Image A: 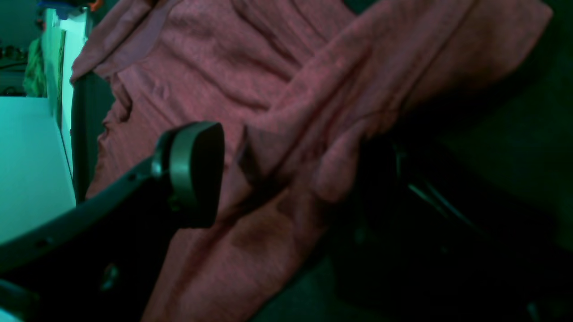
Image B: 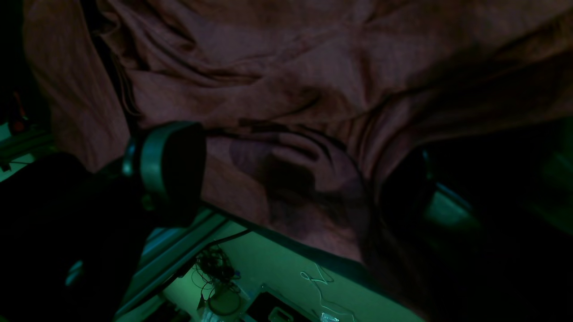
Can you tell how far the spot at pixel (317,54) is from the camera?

About 10.1 cm.

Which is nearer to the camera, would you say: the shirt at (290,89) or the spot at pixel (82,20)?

That would be the shirt at (290,89).

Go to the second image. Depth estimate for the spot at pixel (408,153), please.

About 9.1 cm.

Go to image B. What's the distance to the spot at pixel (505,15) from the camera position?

Around 6.7 cm.

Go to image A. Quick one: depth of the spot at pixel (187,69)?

20.5 cm, roughly.

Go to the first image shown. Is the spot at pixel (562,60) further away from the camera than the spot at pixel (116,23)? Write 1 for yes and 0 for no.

0

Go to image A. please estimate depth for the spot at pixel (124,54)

Close to 30.0 cm.

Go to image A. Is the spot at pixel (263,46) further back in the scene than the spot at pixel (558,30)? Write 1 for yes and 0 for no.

1

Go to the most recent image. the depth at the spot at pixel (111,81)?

Approximately 18.9 cm.

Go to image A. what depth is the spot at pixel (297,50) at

Close to 11.8 cm.

